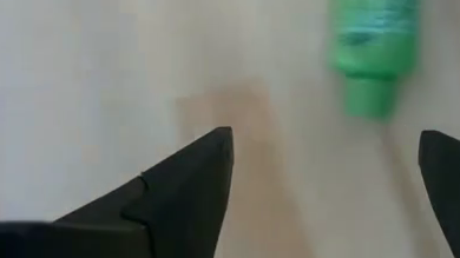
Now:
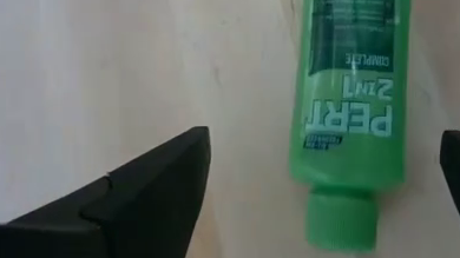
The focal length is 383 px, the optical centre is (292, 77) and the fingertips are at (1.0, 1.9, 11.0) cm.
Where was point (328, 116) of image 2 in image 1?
[361, 20]
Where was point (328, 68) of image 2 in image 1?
out of view
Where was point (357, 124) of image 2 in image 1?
[383, 25]
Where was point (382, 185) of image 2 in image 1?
[400, 71]
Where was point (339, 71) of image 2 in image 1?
out of view
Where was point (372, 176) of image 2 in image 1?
[392, 64]
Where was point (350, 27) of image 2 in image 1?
out of view
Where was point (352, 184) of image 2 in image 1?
[377, 70]
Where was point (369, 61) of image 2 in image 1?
out of view
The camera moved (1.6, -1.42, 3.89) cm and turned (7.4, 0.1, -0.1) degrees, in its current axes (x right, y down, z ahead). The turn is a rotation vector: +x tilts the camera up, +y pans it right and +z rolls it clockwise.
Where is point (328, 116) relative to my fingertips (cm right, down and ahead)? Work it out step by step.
Match in image 1: (361, 20)
Lens distortion: small
With the camera's turn undone = (361, 20) rotated by (-7.4, -0.1, 0.1) degrees = (360, 70)
Disparity in y = 70 - 116 = -46 px
Pixels from centre = 70 - 77 = -7 px
Depth = (focal length × move down - pixels from centre × move ahead) / disparity = (383 × (-1.42) - (-7) × 3.89) / (-46) = (-543.86 - (-27.23)) / (-46) = -516.63 / (-46) = 11.2 cm
Right of the camera = (x - centre x) × depth / focal length = (328 - 292) × 11.2 / 383 = 1.1 cm
Down from the camera = (y - centre y) × depth / focal length = (116 - 77) × 11.2 / 383 = 1.1 cm
Offset = (right, down, depth) - fingertips = (1.1, 1.1, 11.2) - (1.0, 1.9, 11.0) = (0.1, -0.8, 0.2) cm
Between the fingers? yes
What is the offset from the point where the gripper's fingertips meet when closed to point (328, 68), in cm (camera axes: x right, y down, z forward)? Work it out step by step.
Match in image 1: out of view, so can't triangulate
Depth by eye ≈ 11.5 cm
Right of the camera = (x - centre x) × depth / focal length = (328 - 292) × 11.5 / 383 = 1.1 cm
Down from the camera = (y - centre y) × depth / focal length = (68 - 77) × 11.5 / 383 = -0.3 cm
Offset = (right, down, depth) - fingertips = (1.1, -0.3, 11.5) - (1.0, 1.9, 11.0) = (0.1, -2.2, 0.5) cm
Between the fingers? no
